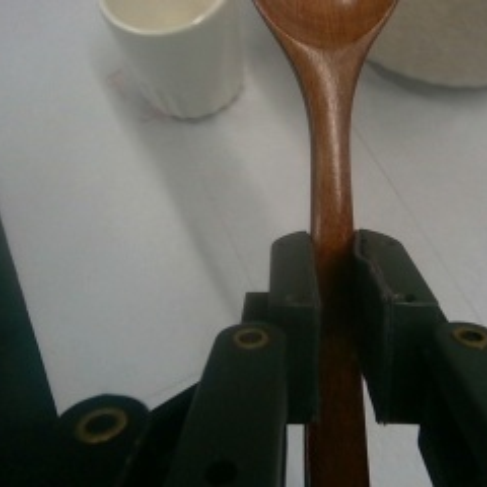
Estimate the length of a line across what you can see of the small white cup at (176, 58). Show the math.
True size ≈ 5.9 cm
Edge pixels: (124, 58), (240, 58)
Apparent size = 240 − 124 = 116 px
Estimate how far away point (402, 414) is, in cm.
7.4
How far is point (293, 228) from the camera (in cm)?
23.5
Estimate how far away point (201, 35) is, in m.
0.203
